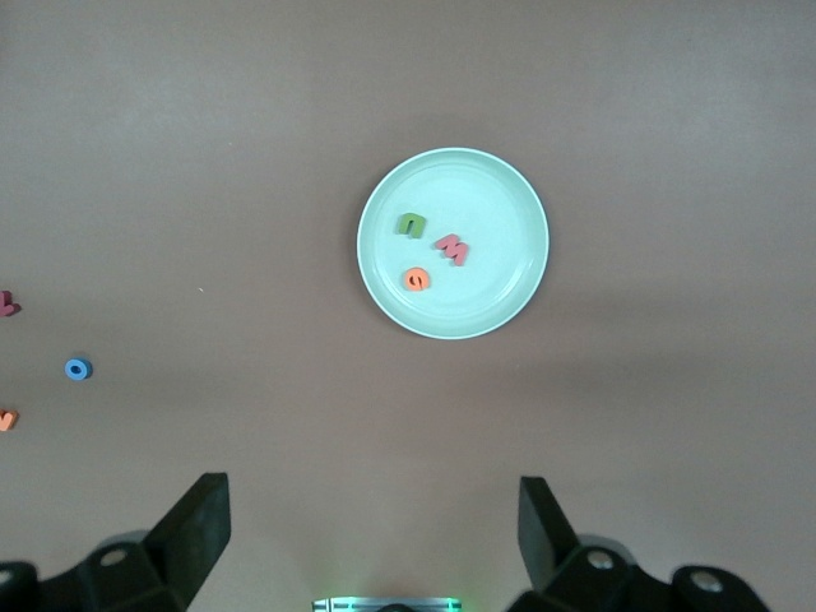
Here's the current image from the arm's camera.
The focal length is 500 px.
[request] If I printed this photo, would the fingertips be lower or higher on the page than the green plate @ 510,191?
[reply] lower
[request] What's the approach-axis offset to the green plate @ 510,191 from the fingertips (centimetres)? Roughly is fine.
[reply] about 36 centimetres
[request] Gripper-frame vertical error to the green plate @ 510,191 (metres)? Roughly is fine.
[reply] up 0.14 metres
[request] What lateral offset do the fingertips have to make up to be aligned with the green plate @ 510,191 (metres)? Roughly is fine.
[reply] right 0.12 metres
